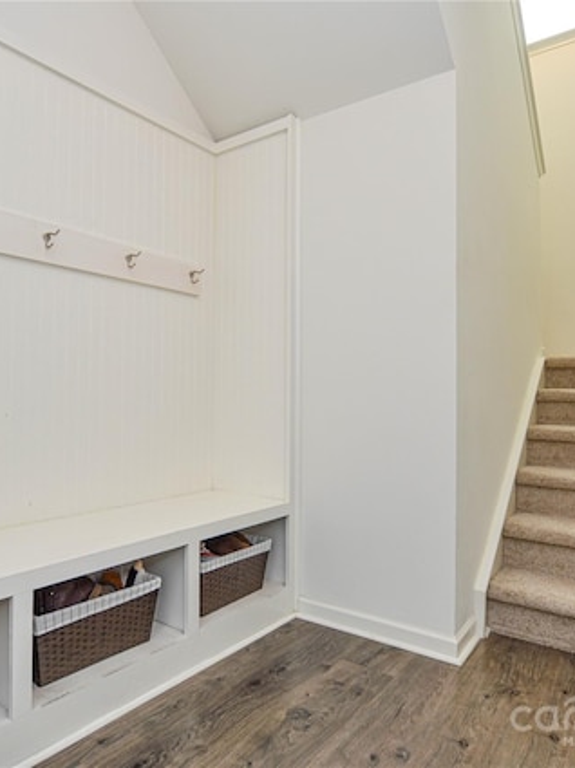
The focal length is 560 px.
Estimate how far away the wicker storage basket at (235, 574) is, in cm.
211.6
